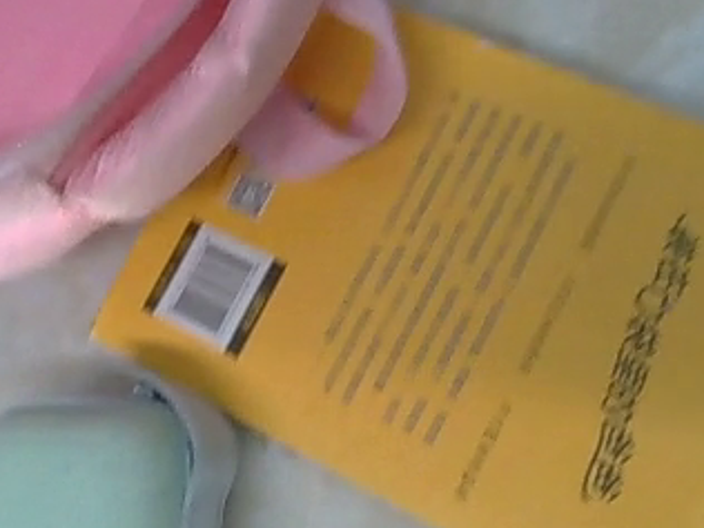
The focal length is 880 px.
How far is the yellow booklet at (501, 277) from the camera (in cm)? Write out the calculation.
True span ≈ 14.4 cm
Edges: (382, 497), (607, 84)
Apparent span = sqrt((607 - 382)^2 + (497 - 84)^2) = 470 px
Depth = focal length * true span / apparent span = 880 * 14.4 / 470 = 27.0 cm
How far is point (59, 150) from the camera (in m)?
0.217
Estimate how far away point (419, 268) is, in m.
0.272
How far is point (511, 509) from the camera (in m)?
0.253
